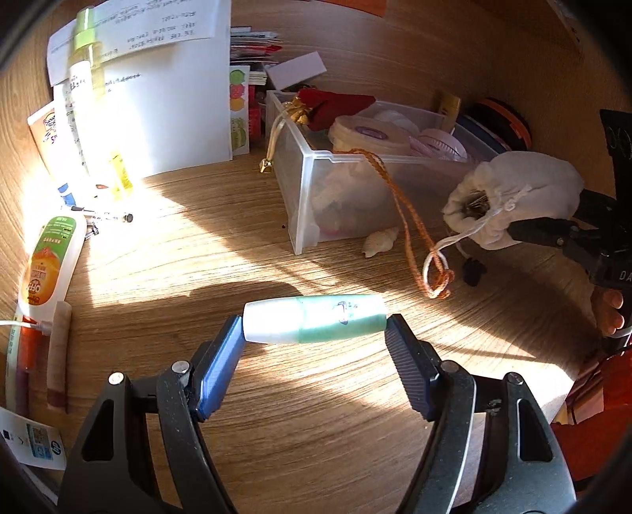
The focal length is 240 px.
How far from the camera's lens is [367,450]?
0.339 ft

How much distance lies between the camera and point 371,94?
0.347m

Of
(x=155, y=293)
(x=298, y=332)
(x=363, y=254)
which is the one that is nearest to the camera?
(x=298, y=332)

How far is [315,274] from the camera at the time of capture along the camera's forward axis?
17.3 cm

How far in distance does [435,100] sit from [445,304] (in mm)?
441

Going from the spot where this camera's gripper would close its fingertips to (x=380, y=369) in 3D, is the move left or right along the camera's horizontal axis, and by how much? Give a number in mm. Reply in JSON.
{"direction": "right", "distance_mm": 42}

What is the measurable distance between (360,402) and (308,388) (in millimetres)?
32

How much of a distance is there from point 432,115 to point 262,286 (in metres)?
0.327

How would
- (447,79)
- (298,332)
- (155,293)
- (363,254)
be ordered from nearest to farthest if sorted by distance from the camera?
(298,332) < (155,293) < (363,254) < (447,79)

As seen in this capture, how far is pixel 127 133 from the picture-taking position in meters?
0.169

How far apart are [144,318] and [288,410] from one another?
0.112 meters

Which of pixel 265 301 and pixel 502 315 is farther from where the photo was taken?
pixel 502 315

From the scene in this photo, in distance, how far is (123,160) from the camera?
0.187 metres

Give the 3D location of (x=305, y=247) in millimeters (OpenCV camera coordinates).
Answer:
(-6, -9, 186)

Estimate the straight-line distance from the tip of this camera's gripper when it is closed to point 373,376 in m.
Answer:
0.052

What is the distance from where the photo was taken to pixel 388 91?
347 mm

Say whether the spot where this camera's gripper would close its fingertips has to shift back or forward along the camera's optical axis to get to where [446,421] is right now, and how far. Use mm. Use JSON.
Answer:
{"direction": "back", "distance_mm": 82}

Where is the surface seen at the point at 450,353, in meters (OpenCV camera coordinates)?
(0.099, 0.069, 0.146)

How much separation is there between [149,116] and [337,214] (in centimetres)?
21.3

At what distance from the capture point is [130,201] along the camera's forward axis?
0.199 meters

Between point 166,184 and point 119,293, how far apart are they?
13.6cm

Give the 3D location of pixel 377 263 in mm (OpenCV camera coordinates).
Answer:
(51, 3, 188)

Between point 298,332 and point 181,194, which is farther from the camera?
point 181,194

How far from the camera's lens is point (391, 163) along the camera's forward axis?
0.139 metres

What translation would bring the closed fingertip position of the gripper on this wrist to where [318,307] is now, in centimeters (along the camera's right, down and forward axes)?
(0.2, -1.2, -1.9)

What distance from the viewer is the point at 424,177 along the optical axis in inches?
6.25
